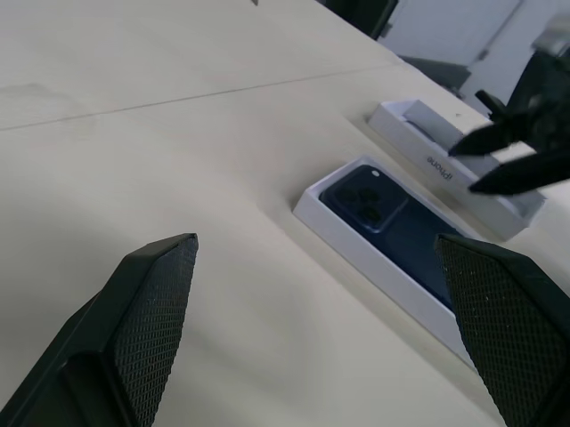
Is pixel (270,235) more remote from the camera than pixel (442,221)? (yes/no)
No.
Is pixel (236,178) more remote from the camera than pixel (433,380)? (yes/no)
Yes.
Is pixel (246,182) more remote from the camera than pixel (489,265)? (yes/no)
Yes.
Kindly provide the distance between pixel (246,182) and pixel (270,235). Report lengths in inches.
1.7
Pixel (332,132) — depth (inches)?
13.1
